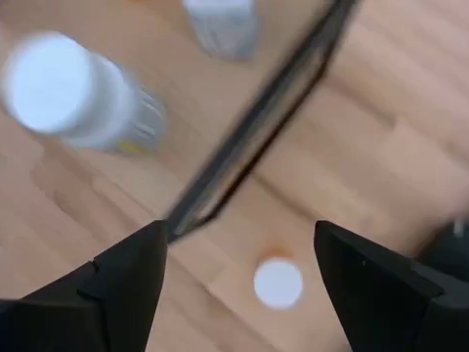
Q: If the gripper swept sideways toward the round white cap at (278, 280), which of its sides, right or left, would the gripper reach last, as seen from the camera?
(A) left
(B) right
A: (B) right
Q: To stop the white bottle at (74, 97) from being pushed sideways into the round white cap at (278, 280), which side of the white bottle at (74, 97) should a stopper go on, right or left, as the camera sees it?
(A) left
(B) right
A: (B) right
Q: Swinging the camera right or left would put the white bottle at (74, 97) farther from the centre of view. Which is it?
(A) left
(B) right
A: (B) right
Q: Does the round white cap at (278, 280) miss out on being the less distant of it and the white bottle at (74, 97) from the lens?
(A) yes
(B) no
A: (A) yes
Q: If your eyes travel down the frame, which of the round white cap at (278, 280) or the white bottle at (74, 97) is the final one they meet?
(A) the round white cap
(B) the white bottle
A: (A) the round white cap
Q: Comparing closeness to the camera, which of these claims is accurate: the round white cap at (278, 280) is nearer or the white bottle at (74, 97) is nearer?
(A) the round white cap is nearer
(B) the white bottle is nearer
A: (B) the white bottle is nearer
